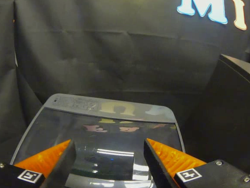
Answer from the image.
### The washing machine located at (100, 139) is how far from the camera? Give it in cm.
About 32.7 centimeters

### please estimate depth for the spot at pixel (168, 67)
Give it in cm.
About 80.8 centimeters

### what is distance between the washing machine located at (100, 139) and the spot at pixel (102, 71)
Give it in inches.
About 21.0 inches

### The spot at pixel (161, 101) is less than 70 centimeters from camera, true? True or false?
False

